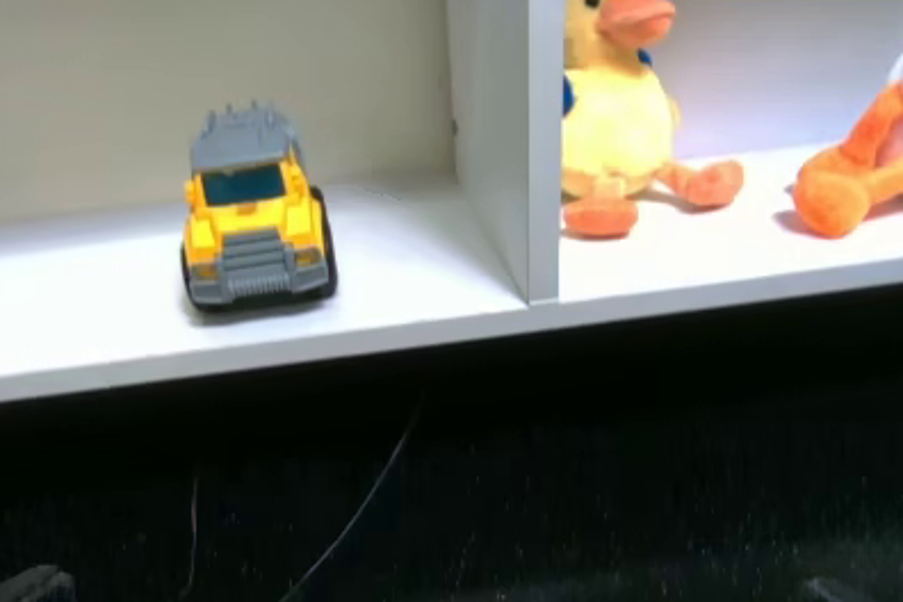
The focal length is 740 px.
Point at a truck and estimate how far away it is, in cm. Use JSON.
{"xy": [258, 210], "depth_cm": 29.5}
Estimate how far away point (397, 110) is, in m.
0.444
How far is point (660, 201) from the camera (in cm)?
37.6
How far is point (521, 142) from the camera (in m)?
0.290
